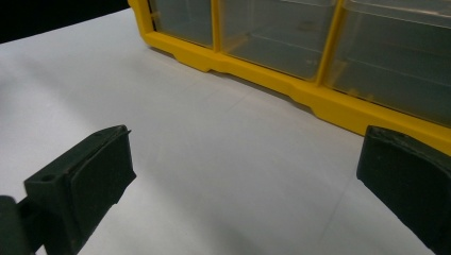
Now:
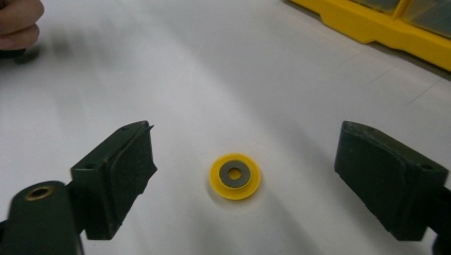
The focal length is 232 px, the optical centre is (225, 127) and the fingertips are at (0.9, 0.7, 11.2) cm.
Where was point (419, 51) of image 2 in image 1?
[235, 72]
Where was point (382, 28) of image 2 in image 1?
[209, 59]
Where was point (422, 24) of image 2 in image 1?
[233, 54]
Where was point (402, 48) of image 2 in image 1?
[227, 71]
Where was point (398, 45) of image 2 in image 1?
[223, 70]
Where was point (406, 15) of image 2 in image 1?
[223, 49]
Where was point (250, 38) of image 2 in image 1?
[116, 80]
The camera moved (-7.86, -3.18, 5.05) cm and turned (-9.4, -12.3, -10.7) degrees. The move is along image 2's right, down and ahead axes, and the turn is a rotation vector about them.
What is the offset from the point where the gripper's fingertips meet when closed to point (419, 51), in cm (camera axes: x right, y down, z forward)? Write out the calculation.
In image 1: (235, 72)
Lens distortion: small
With the camera's turn undone = (235, 72) rotated by (9.4, 12.3, 10.7) degrees = (303, 35)
Parallax in x = 303 - 419 = -116 px
Pixels from centre = 303 - 225 = 78 px
Depth = (focal length × move right - pixels from centre × move ahead) / parallax = (232 × (-7.86) - 78 × 5.05) / (-116) = (-1823.52 - 393.9) / (-116) = -2217.42 / (-116) = 19.1 cm
Right of the camera ≈ 16.2 cm
Down from the camera ≈ -6.3 cm
From the fingertips = (right, down, depth) - fingertips = (16.2, -6.3, 19.1) - (0.9, 0.7, 11.2) = (15.3, -7.0, 7.9) cm
Between the fingers? no
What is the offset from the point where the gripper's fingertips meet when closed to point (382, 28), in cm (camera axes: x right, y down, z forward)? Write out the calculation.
In image 1: (209, 59)
Lens distortion: small
With the camera's turn undone = (209, 59) rotated by (9.4, 12.3, 10.7) degrees = (277, 17)
Parallax in x = 277 - 382 = -105 px
Pixels from centre = 277 - 225 = 52 px
Depth = (focal length × move right - pixels from centre × move ahead) / parallax = (232 × (-7.86) - 52 × 5.05) / (-105) = (-1823.52 - 262.6) / (-105) = -2086.12 / (-105) = 19.9 cm
Right of the camera ≈ 13.7 cm
Down from the camera ≈ -8.6 cm
From the fingertips = (right, down, depth) - fingertips = (13.7, -8.6, 19.9) - (0.9, 0.7, 11.2) = (12.8, -9.3, 8.7) cm
Between the fingers? no
